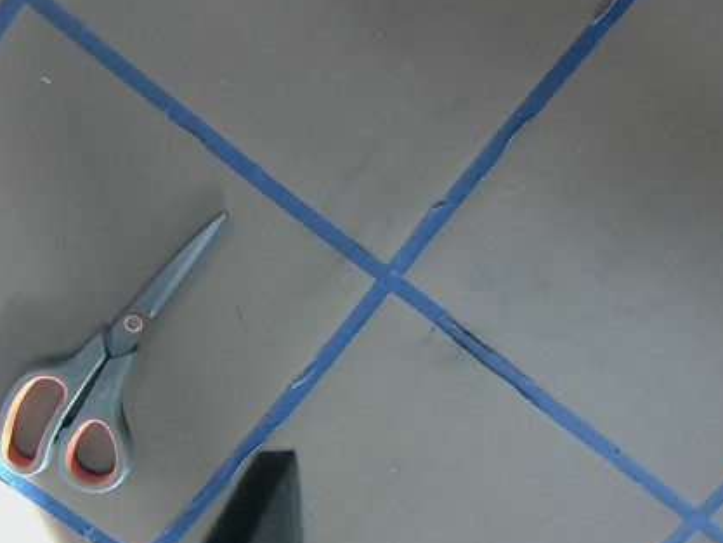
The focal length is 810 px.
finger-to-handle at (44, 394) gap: 400 millimetres
